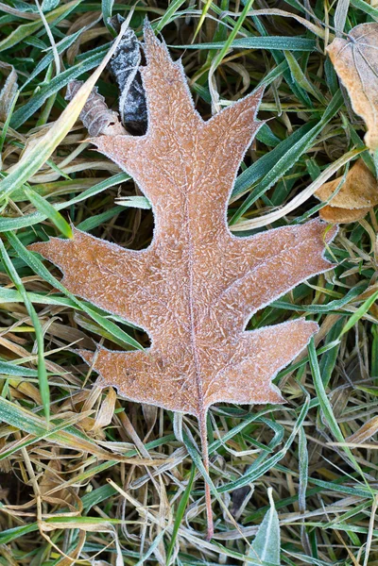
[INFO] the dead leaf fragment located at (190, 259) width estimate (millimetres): 104
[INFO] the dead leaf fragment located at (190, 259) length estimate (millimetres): 176
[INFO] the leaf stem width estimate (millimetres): 2
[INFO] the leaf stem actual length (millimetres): 45
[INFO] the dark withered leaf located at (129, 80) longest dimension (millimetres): 41
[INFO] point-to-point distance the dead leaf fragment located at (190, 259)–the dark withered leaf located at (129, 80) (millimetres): 66
